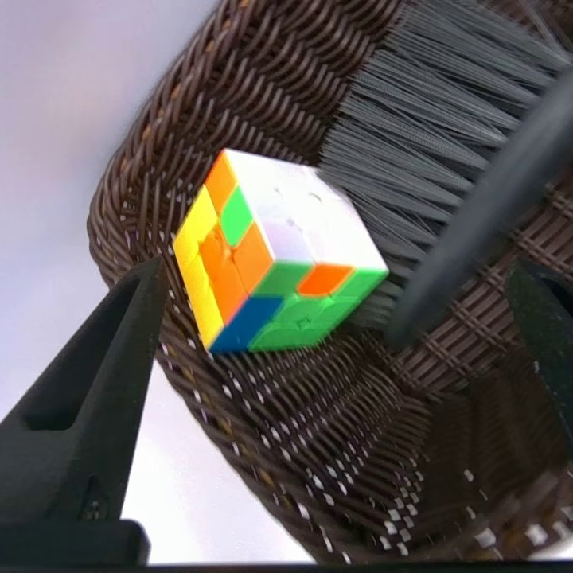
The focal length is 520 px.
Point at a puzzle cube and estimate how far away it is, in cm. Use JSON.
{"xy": [282, 267], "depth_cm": 16.9}
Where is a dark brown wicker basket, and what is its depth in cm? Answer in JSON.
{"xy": [395, 450], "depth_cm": 21.2}
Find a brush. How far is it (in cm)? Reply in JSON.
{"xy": [477, 100], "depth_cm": 16.6}
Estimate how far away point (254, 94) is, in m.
0.205
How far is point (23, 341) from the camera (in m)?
0.282
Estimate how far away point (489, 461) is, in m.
0.175
